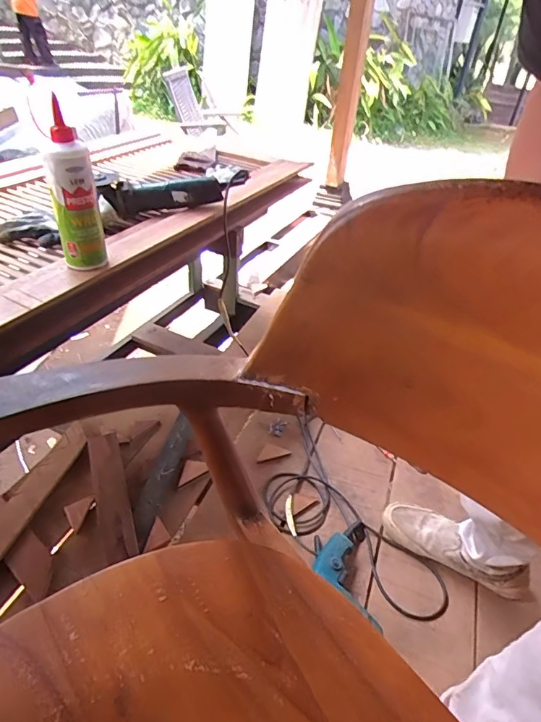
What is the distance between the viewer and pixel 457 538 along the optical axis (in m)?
0.886

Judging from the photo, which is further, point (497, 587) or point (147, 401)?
point (497, 587)

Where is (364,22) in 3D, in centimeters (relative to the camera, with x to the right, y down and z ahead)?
(37.2, -134.6, 178.4)

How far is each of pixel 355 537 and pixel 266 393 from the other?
2.364 feet

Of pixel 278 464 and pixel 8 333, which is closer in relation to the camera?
pixel 8 333

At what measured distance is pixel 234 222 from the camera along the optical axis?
3.429ft

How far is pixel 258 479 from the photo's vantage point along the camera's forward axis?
1.067 meters

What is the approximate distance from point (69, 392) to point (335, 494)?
0.826 metres

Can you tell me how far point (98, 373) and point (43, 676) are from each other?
0.238 m

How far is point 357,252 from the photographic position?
27.5 centimetres

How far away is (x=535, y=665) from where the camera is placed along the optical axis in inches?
20.53

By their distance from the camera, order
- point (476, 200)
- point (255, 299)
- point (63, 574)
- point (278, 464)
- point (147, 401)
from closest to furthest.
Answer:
point (476, 200)
point (147, 401)
point (63, 574)
point (278, 464)
point (255, 299)

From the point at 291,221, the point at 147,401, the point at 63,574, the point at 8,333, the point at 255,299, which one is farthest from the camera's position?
the point at 291,221

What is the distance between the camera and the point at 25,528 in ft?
2.953

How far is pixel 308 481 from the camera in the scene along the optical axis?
1042 millimetres

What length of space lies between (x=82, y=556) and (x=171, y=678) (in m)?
0.614

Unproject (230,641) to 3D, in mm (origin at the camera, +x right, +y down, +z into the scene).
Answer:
(-34, 239, 383)

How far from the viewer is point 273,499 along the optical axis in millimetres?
1008

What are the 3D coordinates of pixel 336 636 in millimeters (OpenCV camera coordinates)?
(59, 243, 397)

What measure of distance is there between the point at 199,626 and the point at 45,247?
70.5cm

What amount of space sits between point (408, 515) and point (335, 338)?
0.772 metres

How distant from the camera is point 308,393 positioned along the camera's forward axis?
13.34 inches

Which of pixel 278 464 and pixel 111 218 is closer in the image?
pixel 111 218
